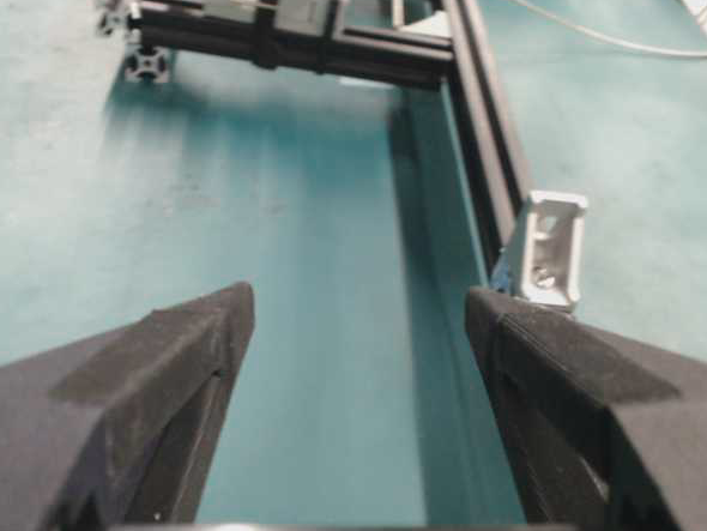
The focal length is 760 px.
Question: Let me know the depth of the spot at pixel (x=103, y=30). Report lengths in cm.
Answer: 34.9

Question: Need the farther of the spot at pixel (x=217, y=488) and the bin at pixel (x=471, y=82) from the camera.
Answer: bin not visible

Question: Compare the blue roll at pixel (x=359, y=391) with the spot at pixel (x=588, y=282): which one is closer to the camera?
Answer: not in this picture

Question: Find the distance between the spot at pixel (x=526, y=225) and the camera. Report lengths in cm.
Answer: 25.0

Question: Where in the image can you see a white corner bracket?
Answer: (x=547, y=252)

